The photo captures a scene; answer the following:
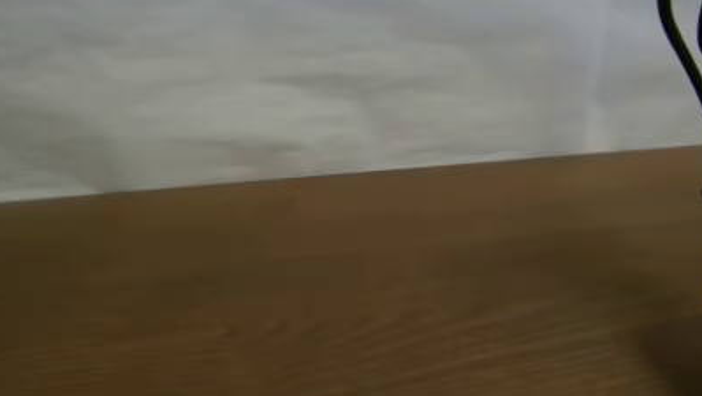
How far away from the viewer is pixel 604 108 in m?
0.62

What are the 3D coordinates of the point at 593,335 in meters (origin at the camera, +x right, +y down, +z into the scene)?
(0.162, 0.091, 0.367)

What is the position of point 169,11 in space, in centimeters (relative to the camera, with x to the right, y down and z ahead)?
(-16.9, -17.3, 55.3)

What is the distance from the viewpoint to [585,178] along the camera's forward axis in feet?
1.91

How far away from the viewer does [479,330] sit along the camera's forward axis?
381 mm

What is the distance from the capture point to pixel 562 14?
580 mm

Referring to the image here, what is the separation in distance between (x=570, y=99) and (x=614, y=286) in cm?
27.0

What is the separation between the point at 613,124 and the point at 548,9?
0.497 feet

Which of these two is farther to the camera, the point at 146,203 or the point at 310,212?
the point at 146,203

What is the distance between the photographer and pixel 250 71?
0.59m

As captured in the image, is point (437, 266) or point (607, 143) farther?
point (607, 143)

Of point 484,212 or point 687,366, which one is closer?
point 687,366

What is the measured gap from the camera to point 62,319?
42.4 centimetres

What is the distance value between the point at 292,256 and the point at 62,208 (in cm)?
27.4

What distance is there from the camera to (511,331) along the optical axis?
1.234ft

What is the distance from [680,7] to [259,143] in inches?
17.82

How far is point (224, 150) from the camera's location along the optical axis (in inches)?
24.34

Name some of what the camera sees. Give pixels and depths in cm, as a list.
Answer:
- pale wall (264,48): 57.7 cm
